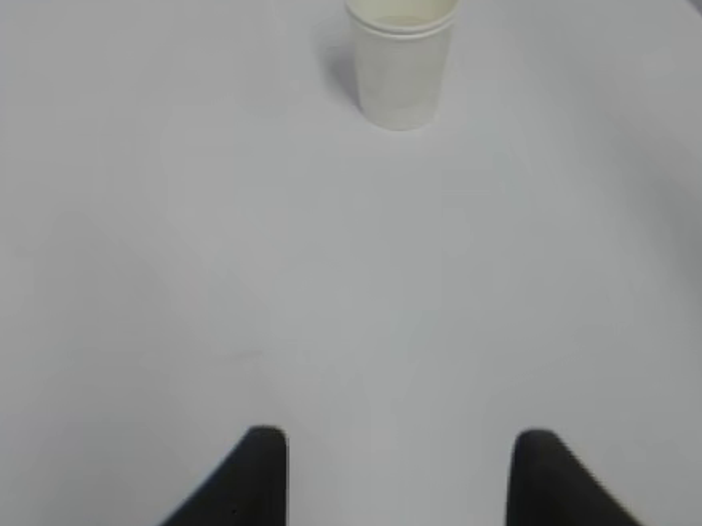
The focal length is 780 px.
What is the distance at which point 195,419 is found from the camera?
0.38m

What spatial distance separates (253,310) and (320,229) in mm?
67

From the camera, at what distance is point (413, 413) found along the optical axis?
15.00 inches

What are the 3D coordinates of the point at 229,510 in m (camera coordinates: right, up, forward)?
(-0.014, -0.028, 0.091)

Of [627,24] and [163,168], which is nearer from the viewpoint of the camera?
[163,168]

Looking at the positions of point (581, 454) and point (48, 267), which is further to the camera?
point (48, 267)

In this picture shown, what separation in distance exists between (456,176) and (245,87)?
16.3 cm

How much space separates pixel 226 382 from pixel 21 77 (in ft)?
0.95

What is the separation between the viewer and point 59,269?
1.448ft

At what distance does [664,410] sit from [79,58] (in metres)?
0.44

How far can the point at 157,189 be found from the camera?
1.575 feet

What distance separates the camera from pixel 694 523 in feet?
1.13

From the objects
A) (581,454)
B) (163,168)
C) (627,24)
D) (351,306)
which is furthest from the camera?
(627,24)

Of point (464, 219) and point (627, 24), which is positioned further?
point (627, 24)

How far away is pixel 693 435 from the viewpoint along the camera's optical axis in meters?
0.37

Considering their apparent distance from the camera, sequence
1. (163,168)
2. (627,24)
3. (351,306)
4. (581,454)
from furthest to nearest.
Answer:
(627,24) → (163,168) → (351,306) → (581,454)

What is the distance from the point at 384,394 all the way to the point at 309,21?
12.60 inches

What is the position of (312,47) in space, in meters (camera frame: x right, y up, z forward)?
(-0.027, 0.156, 0.569)

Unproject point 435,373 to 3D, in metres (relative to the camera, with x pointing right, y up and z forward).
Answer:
(0.043, -0.056, 0.395)

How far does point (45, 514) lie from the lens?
355 millimetres

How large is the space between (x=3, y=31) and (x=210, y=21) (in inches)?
5.74

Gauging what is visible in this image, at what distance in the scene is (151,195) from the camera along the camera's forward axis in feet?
1.56

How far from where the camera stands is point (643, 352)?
39.9 centimetres
